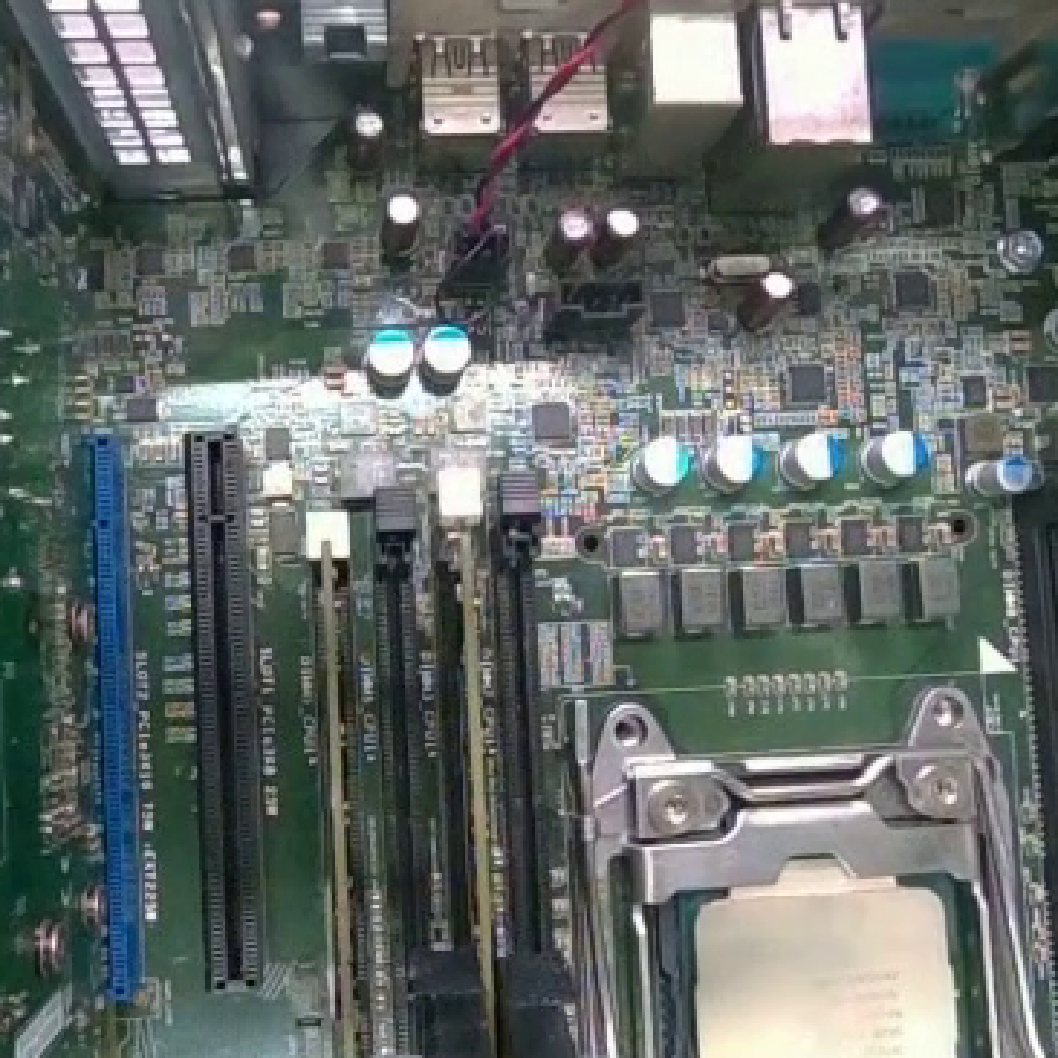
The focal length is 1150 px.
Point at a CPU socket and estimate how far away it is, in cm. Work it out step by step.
Position in the image: (813, 966)
Edges: (578, 947), (1020, 926)
Span in pixels = sqrt((1020 - 578)^2 + (947 - 926)^2) = 442 px
Physical span: about 7.5 cm
Depth = focal length * physical span / span in pixels = 1150 * 7.5 / 442 = 19.5 cm
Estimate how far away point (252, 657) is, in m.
0.191
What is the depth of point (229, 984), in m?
0.181
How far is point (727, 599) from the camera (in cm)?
19.7
